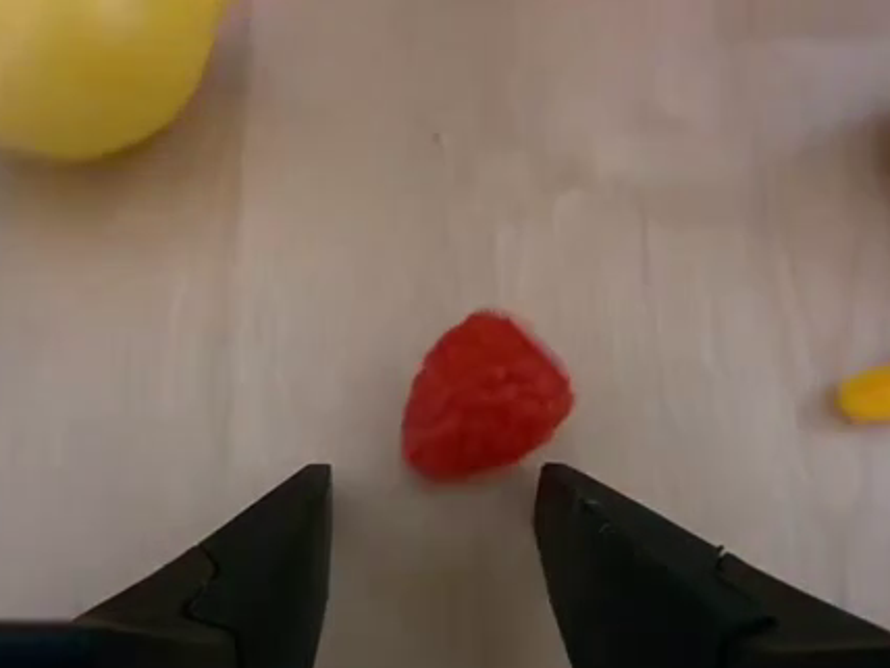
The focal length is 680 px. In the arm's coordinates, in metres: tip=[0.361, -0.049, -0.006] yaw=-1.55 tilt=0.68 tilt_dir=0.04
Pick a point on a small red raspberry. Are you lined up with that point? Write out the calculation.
Small red raspberry: at (487, 396)
Spot straight below the gripper: (436, 500)
Offset right in the picture ~ 0.006 m
Offset up in the picture ~ 0.012 m
Picture right, in the arm's axes = (cos(yaw), sin(yaw)) = (cos(-1.55), sin(-1.55)) = (0.021, -1.000)
Picture up, in the arm's axes = (-sin(yaw), cos(yaw)) = (1.000, 0.021)
Move = offset right * picture right + offset up * picture up = 0.006 * (0.021, -1.000) + 0.012 * (1.000, 0.021) = (0.012, -0.006) m
Target = tip + move = (0.361, -0.049) + (0.012, -0.006) = (0.373, -0.055) m
Length of the move = sqrt(0.012**2 + (-0.006)**2) = 0.013 m
Lined up (within 0.02 m)? 0.013 < 0.02, so yes
